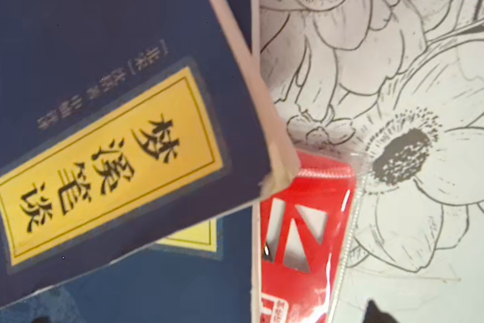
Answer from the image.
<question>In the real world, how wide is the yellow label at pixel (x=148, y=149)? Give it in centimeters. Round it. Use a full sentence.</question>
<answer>The yellow label at pixel (x=148, y=149) is roughly 3 cm across.</answer>
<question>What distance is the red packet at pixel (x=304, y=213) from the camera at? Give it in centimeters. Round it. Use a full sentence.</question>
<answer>From the lens, the red packet at pixel (x=304, y=213) is about 16 cm away.</answer>
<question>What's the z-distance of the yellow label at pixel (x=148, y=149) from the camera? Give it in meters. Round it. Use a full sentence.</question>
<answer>The z-distance from the camera to the yellow label at pixel (x=148, y=149) is 0.13 m.</answer>
